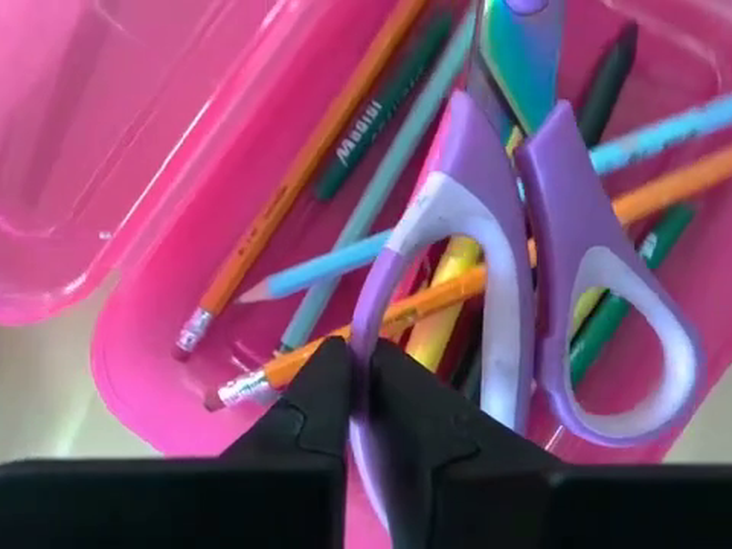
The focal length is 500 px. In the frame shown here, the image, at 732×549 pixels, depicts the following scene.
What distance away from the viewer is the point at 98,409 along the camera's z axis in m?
0.154

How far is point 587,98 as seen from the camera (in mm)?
157

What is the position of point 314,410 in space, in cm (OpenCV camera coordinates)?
(-0.7, 1.9, 7.0)

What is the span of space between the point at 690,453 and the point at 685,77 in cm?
11.5

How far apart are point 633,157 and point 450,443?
0.389 ft

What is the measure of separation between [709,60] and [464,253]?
0.323 feet

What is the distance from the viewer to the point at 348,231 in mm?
155

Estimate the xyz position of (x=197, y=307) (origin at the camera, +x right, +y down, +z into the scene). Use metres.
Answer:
(-0.052, 0.010, 0.148)

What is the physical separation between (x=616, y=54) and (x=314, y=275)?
0.114 metres

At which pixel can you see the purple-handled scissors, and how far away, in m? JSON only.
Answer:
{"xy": [546, 229], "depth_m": 0.097}

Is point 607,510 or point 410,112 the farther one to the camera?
point 410,112

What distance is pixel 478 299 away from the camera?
153mm

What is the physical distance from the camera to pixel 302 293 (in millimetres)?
157

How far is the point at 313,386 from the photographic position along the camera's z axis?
0.259 feet

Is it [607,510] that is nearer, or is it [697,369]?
[607,510]

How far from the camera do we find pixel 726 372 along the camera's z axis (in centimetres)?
15.9

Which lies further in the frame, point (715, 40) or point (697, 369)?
point (715, 40)

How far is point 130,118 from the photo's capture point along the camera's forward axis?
0.158m
